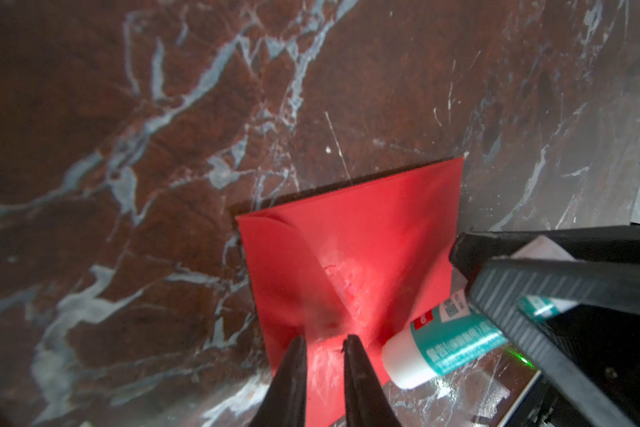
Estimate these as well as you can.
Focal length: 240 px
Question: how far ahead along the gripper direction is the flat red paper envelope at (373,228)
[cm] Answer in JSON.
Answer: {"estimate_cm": 2.7}

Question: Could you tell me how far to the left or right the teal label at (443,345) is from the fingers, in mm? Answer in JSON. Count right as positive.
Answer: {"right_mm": 49}

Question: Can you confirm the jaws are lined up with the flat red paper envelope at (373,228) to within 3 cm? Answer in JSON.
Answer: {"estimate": false}

